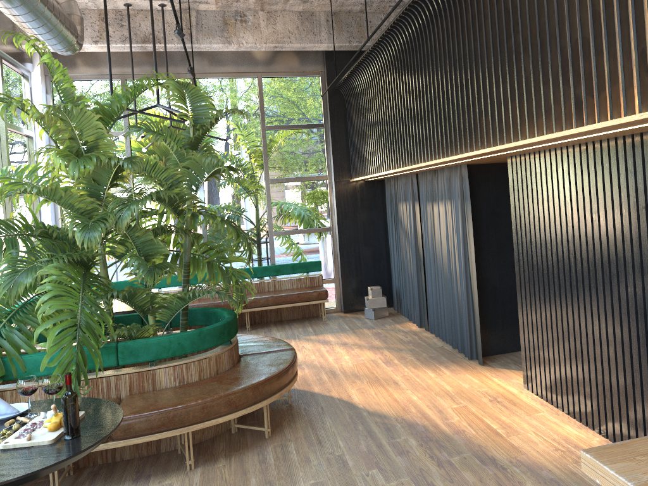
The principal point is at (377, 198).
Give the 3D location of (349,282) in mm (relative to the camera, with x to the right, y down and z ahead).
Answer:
(-431, 1308, 8697)

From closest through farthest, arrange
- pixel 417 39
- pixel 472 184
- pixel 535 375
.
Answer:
pixel 535 375
pixel 417 39
pixel 472 184

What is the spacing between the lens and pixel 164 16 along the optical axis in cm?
728

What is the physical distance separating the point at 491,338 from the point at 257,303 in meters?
3.50

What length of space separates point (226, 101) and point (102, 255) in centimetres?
428

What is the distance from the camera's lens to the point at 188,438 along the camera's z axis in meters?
4.23

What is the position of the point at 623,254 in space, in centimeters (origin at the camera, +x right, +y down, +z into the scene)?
(155, 35, 353)

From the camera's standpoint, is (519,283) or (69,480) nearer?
(69,480)

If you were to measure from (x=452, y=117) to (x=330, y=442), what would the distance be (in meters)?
2.71

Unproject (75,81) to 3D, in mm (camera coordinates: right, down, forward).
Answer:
(-4289, -1648, 7974)

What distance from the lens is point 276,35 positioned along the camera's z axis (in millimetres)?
7828

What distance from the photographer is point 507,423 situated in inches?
166

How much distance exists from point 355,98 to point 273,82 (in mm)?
1449

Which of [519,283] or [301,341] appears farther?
[301,341]

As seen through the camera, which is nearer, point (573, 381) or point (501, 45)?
point (501, 45)

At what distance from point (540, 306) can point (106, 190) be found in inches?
144

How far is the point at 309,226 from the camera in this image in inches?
346

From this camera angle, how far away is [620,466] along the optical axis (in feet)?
4.60

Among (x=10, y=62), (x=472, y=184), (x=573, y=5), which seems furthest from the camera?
(x=10, y=62)

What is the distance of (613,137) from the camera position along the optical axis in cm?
354

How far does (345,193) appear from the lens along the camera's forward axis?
28.6ft

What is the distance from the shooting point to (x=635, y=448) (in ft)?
4.88

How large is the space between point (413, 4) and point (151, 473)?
426 centimetres
